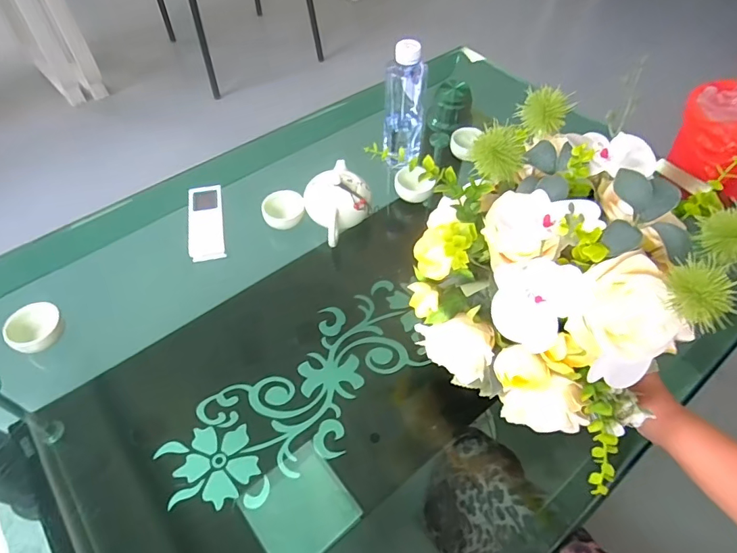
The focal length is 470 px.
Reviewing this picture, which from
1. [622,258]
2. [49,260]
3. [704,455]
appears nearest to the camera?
[622,258]

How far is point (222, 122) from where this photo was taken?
1.810 metres

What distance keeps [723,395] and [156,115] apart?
1950mm

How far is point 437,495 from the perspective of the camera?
77.2 cm

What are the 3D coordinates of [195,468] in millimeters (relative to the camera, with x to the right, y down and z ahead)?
(-231, 255, 621)

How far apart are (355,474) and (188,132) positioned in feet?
5.243

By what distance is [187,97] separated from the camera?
5.813ft

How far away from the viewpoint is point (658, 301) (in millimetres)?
327

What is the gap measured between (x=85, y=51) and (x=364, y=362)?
5.100ft

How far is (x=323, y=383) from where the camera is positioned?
2.273 ft

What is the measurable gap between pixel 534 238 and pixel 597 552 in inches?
11.70

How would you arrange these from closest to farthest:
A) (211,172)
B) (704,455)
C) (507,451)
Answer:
(704,455) < (211,172) < (507,451)

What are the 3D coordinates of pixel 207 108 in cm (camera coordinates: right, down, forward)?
(-61.7, -64.6, 179.5)

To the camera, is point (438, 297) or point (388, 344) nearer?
point (438, 297)

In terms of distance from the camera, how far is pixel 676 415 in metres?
0.415

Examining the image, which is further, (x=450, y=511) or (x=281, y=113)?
(x=281, y=113)

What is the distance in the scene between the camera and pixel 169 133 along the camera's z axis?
71.17 inches

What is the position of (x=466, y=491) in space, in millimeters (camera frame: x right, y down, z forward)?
(144, 316, 685)

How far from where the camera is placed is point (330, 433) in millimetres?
647

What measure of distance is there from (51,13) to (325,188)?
1.431 m

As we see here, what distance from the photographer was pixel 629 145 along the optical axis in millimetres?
389

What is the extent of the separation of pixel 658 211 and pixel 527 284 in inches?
4.24
